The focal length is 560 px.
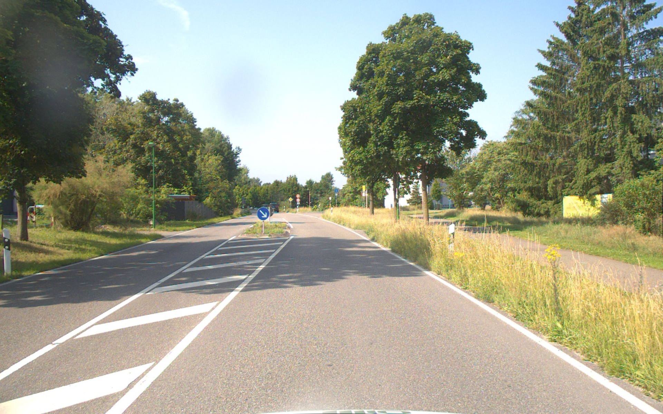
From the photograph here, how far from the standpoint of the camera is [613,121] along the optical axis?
111ft

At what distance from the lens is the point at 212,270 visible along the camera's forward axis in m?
13.3

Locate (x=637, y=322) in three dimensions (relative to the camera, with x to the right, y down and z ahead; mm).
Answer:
(2989, 1121, 5538)

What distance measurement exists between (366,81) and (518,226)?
10.5 meters

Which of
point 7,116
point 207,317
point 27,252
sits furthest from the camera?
point 27,252

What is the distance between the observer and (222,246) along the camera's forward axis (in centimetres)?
2092

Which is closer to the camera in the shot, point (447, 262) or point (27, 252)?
point (447, 262)

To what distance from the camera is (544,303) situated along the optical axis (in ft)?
24.5

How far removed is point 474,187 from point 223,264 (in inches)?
1644

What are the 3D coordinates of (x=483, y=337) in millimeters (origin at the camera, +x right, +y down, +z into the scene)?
(1761, 1538, 6698)

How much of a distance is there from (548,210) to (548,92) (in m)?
8.06

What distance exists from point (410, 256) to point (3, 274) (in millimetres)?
10450

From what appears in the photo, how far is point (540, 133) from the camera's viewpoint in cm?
3749

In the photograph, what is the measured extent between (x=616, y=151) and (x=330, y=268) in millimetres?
28959

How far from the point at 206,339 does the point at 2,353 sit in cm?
215

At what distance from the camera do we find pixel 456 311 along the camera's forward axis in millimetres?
8377

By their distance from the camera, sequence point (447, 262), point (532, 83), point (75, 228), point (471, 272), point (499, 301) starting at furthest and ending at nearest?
point (532, 83) > point (75, 228) > point (447, 262) > point (471, 272) > point (499, 301)

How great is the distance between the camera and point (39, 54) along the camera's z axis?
1241 cm

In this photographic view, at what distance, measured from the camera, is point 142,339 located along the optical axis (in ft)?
21.3

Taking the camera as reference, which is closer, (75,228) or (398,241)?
(398,241)

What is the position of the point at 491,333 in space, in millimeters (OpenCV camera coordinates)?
(1909, 1533, 6901)

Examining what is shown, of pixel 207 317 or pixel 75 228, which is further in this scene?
pixel 75 228

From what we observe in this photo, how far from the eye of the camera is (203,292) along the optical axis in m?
9.90
